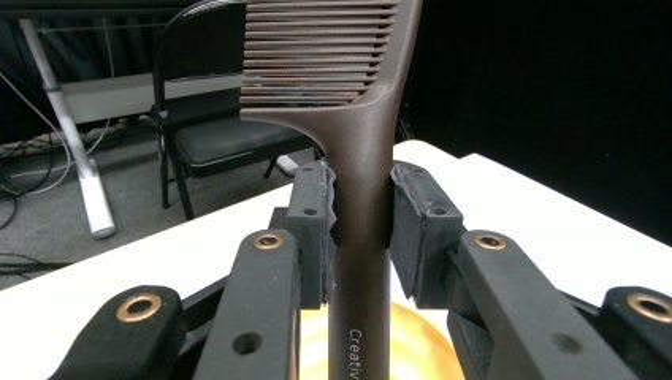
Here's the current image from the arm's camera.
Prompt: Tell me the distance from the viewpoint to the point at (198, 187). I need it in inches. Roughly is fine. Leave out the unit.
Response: 55

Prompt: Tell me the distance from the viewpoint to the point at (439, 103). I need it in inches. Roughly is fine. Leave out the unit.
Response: 50

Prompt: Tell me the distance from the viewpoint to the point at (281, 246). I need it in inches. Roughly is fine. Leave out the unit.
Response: 3

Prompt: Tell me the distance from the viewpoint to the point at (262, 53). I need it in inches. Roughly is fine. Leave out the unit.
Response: 4

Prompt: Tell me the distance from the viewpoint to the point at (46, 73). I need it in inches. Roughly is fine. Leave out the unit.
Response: 43

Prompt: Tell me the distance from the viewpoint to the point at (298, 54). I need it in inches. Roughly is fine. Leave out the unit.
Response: 4

